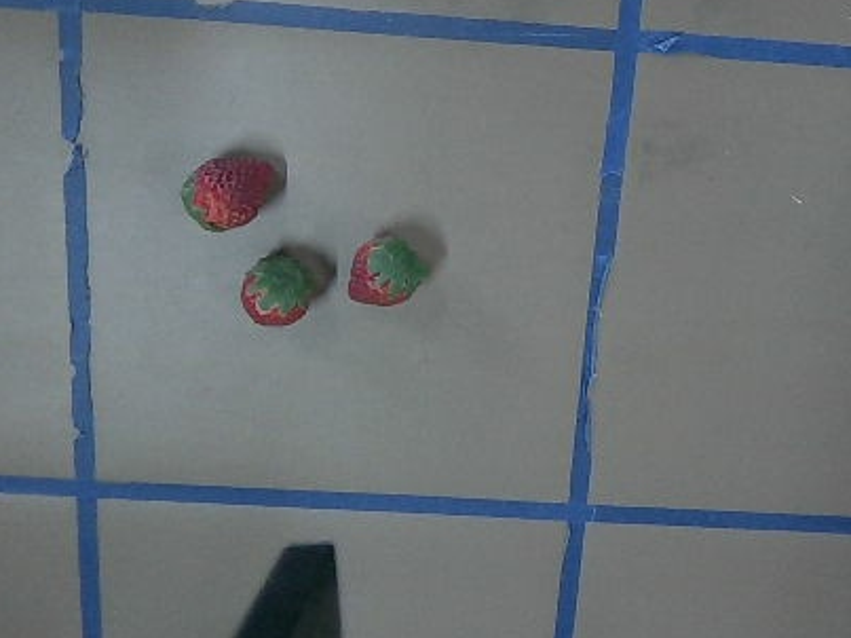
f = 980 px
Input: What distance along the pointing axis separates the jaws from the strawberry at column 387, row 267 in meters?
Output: 0.269 m.
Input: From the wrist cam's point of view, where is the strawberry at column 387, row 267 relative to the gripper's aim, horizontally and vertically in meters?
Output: Left 0.089 m, up 0.004 m.
